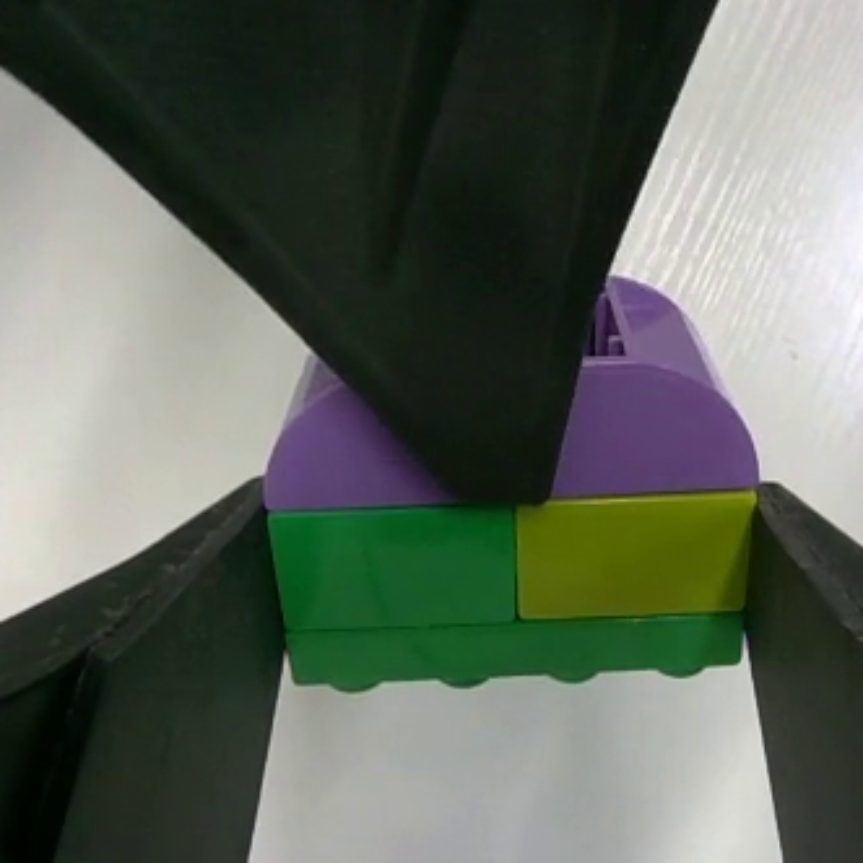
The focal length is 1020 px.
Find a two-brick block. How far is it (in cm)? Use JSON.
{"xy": [406, 583], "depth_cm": 13.3}
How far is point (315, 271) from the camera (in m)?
0.10
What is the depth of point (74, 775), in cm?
7.9
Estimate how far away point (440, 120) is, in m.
0.10
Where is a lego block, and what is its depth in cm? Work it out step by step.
Position in the image: (666, 552)
Edges: (519, 561), (747, 551)
Apparent size = √((747 - 519)² + (561 - 551)²) = 228 px
True size ≈ 3.0 cm
Depth = focal length · true size / apparent size = 1020 · 3.0 / 228 = 13.4 cm
